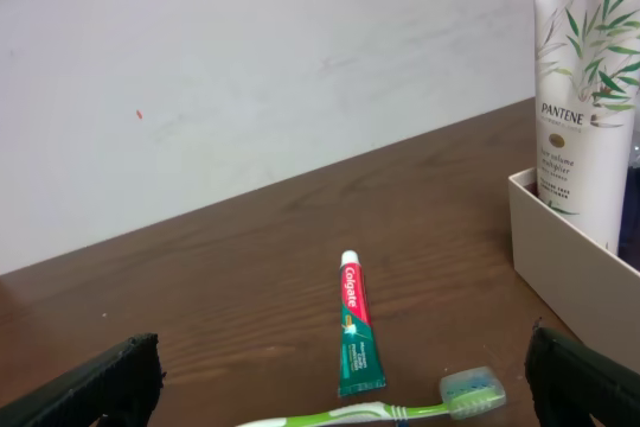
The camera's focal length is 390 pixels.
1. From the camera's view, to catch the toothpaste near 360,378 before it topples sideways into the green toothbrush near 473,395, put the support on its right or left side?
right
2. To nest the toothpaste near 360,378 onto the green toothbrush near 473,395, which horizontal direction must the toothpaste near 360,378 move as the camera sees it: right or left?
right
